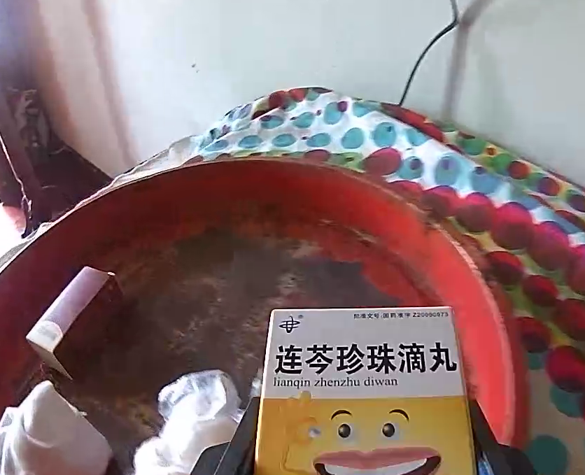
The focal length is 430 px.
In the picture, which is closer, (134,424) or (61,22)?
(134,424)

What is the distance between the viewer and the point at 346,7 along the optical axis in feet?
1.372

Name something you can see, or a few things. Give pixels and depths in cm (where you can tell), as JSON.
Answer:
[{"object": "round red tray", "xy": [477, 272], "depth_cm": 19.5}, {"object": "crumpled clear plastic bag", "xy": [190, 419]}, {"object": "rolled white sock", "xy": [43, 447], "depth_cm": 13.9}]

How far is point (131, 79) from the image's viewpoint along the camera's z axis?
3.083 feet

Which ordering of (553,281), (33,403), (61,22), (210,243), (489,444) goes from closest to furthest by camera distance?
(489,444)
(33,403)
(553,281)
(210,243)
(61,22)

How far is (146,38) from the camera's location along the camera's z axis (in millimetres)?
782

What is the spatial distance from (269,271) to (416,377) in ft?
0.591

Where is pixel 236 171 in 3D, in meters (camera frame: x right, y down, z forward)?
(-0.041, -0.048, 0.312)

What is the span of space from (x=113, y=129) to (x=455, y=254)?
1238mm

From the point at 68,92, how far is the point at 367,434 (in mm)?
1756

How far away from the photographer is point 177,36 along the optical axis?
0.695 metres

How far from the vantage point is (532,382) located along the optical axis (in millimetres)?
183

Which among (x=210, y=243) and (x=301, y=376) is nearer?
(x=301, y=376)

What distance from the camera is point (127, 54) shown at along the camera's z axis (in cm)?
89.1

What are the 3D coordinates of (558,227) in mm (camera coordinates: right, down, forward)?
(169, -11, 238)

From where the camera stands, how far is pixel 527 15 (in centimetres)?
28.3

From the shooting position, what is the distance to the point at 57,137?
79.74 inches

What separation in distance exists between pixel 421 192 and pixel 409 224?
81 mm
